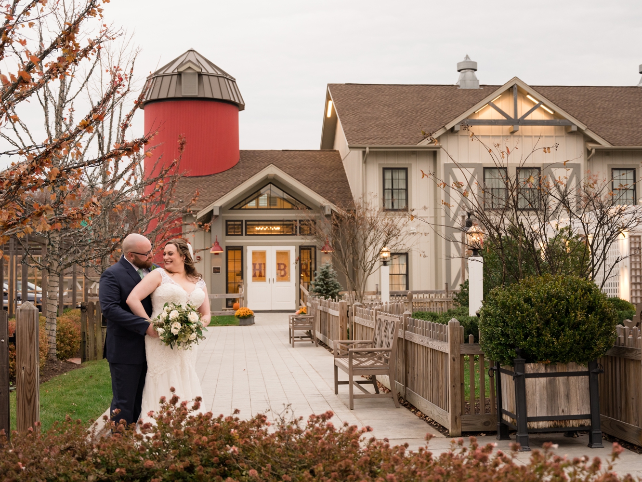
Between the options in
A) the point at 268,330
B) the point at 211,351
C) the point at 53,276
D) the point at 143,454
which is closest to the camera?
the point at 143,454

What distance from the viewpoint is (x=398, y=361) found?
9339mm

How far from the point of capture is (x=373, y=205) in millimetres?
25147

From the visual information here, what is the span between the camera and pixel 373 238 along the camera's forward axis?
22.9 meters

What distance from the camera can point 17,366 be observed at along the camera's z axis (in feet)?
17.6

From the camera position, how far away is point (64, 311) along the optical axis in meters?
20.5

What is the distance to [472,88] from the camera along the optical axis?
30.6 meters

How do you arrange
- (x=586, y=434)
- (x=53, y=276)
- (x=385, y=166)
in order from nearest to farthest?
(x=586, y=434), (x=53, y=276), (x=385, y=166)

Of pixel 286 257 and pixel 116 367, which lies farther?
pixel 286 257

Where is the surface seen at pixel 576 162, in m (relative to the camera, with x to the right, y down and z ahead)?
(9.63, -2.97, 25.67)

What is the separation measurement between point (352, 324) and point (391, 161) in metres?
13.2

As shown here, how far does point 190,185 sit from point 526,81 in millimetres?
18367

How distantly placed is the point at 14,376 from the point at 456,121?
18503mm

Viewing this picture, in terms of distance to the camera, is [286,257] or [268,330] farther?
[286,257]

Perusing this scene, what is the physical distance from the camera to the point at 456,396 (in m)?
7.09

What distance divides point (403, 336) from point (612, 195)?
4.54m

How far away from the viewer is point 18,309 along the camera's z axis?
5418 mm

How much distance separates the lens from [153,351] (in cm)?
564

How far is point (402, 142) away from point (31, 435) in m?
22.4

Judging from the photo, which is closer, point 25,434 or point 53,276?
point 25,434

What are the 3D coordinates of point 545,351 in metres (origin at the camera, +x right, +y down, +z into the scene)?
(2.08, 1.02, 6.30)

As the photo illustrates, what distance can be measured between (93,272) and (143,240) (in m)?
46.6

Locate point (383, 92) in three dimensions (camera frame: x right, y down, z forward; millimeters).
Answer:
(2726, -6520, 29821)
